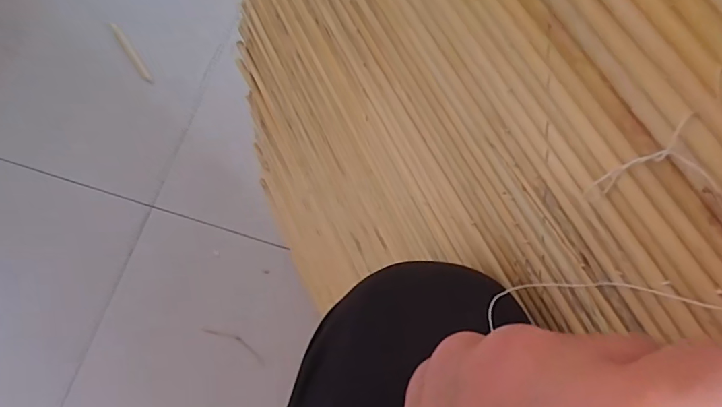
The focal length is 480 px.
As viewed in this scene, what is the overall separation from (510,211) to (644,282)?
73 mm

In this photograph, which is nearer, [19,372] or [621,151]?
[621,151]

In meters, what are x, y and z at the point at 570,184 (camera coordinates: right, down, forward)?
(0.092, -0.008, 0.210)

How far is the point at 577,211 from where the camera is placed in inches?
8.34

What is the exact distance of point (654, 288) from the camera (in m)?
0.190

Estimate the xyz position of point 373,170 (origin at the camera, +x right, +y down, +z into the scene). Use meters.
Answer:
(0.009, -0.025, 0.366)

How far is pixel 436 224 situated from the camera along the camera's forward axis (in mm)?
314

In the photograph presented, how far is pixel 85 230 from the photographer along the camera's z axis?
114.9 centimetres

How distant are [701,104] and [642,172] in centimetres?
3.3

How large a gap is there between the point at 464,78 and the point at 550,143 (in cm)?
6.1

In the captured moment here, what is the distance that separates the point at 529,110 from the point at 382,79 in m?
0.126

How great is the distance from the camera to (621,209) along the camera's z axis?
192 millimetres

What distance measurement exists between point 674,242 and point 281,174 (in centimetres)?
45.1

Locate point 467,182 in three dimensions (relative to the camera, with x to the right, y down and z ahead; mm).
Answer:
(61, -12, 273)

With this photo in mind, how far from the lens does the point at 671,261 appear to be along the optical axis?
0.592ft

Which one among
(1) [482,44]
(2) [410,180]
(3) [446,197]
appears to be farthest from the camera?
(2) [410,180]

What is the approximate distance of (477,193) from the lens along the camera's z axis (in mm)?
269

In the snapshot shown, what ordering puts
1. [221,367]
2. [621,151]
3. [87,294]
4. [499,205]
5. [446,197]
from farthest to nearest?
[87,294] > [221,367] > [446,197] > [499,205] > [621,151]

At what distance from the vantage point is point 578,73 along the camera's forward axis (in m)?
0.190

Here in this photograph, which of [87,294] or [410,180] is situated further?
[87,294]

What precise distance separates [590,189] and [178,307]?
54.9 cm

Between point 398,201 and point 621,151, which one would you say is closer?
point 621,151

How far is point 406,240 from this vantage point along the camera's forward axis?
0.361 metres
